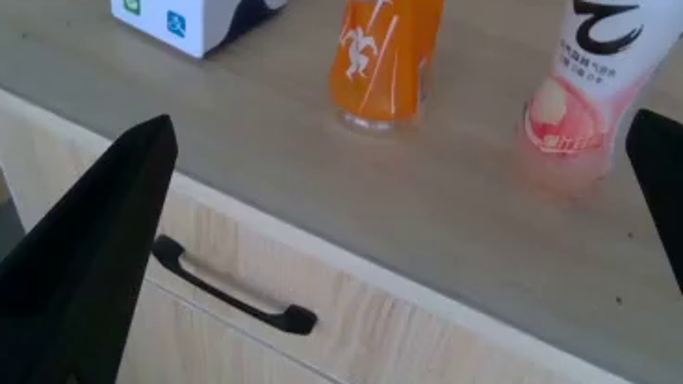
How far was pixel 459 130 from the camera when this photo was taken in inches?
17.72

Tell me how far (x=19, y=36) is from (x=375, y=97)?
0.980 ft

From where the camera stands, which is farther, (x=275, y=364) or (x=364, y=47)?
(x=275, y=364)

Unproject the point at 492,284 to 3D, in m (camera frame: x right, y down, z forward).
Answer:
(0.091, 0.056, 0.366)

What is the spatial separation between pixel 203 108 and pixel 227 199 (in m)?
0.087

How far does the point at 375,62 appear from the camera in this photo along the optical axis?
37.4 centimetres

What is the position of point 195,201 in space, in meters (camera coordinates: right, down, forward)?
(-0.093, 0.006, 0.393)

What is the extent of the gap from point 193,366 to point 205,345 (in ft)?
0.219

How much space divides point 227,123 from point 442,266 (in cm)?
18.2

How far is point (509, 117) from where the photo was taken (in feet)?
1.525

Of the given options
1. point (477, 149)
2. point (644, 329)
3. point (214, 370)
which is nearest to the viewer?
point (644, 329)

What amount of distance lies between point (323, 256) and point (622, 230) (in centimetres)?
20.0

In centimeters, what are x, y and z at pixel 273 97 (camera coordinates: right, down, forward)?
(-5.1, -7.1, 45.7)

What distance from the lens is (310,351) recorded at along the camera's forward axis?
0.444m

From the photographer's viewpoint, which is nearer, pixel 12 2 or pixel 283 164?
pixel 283 164

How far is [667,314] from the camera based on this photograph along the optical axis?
0.364m

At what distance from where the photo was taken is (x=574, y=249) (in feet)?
1.270

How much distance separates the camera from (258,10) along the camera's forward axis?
488 mm

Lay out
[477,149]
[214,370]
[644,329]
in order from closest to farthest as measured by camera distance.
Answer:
[644,329]
[477,149]
[214,370]

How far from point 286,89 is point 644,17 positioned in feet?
0.845

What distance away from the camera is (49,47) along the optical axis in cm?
47.6

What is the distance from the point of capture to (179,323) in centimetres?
51.3

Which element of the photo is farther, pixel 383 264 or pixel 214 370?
pixel 214 370
